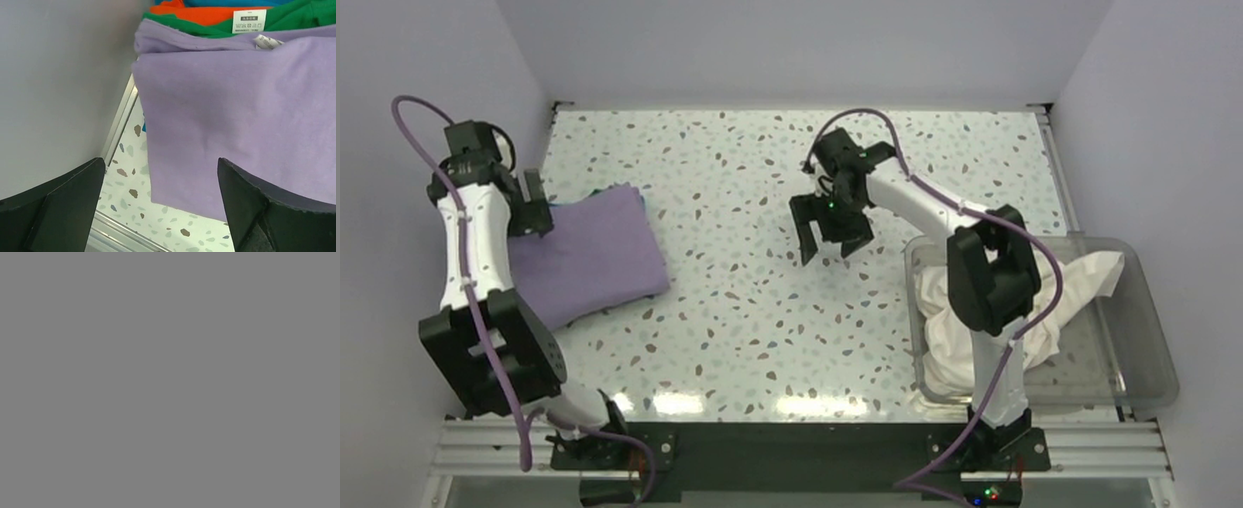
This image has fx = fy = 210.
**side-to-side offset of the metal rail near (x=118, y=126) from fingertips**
Left: 7.6 centimetres

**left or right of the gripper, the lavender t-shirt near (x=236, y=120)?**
Right

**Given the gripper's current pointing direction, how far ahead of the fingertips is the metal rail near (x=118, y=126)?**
14.1 centimetres

